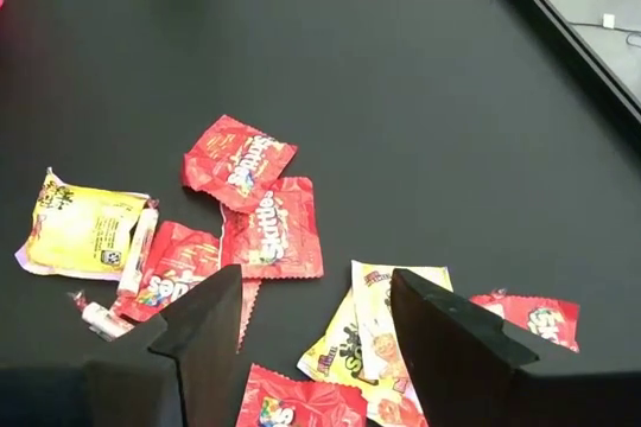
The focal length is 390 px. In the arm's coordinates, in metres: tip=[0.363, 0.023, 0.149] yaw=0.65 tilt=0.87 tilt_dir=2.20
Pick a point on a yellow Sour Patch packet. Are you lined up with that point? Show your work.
Yellow Sour Patch packet: pixel (370, 276)
Spot straight below the gripper: (296, 361)
Offset right in the image: about 0.052 m
Offset up in the image: about 0.056 m
Image right, in the arm's axes = (cos(yaw), sin(yaw)) = (cos(0.65), sin(0.65)) = (0.796, 0.605)
Image up, in the arm's axes = (-sin(yaw), cos(yaw)) = (-0.605, 0.796)
Move = offset right * image right + offset up * image up = 0.052 * (0.796, 0.605) + 0.056 * (-0.605, 0.796) = (0.008, 0.076) m
Goal = tip + move = (0.363, 0.023) + (0.008, 0.076) = (0.371, 0.099) m
Distance to move = sqrt(0.008^2 + 0.076^2) = 0.076 m
Lined up (within 0.02 m)? 0.076 >= 0.02, so no
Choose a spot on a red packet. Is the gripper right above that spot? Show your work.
Red packet: pixel (239, 159)
Spot straight below the gripper: (296, 361)
Offset right in the image: about -0.045 m
Offset up in the image: about 0.147 m
Image right, in the arm's axes = (cos(yaw), sin(yaw)) = (cos(0.65), sin(0.65)) = (0.796, 0.605)
Image up, in the arm's axes = (-sin(yaw), cos(yaw)) = (-0.605, 0.796)
Move = offset right * image right + offset up * image up = -0.045 * (0.796, 0.605) + 0.147 * (-0.605, 0.796) = (-0.125, 0.090) m
Goal = tip + move = (0.363, 0.023) + (-0.125, 0.090) = (0.238, 0.113) m
Distance to move = sqrt((-0.125)^2 + 0.090^2) = 0.154 m
Lined up (within 0.02 m)? 0.154 >= 0.02, so no
